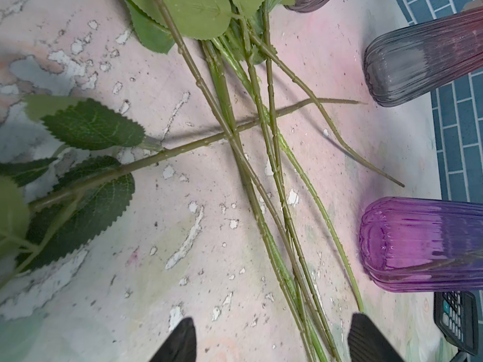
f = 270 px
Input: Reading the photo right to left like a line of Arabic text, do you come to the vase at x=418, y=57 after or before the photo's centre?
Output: before
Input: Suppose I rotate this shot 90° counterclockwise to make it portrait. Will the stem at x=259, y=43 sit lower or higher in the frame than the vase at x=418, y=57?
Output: lower
